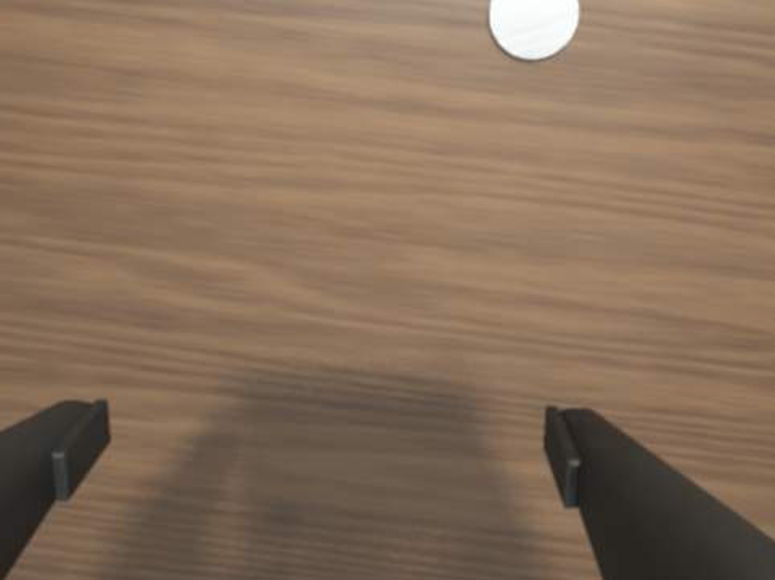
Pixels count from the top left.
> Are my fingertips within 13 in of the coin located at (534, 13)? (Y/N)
Y
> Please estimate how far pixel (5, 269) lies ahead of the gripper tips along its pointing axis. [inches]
Pixel (5, 269) is 5 in ahead.
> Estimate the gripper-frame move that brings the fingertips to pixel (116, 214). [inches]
To get to pixel (116, 214): 3 in to the left, 0 in up and 5 in forward.
